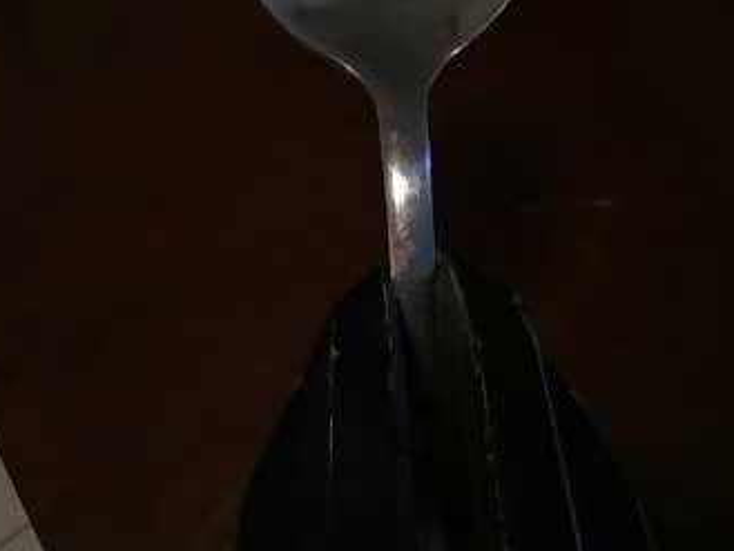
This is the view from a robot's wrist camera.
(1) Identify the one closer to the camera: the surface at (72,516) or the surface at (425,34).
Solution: The surface at (425,34)
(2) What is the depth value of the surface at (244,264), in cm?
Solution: About 24.9 cm
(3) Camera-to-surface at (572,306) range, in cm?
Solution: About 23.7 cm
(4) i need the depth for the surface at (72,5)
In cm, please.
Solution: About 29.6 cm
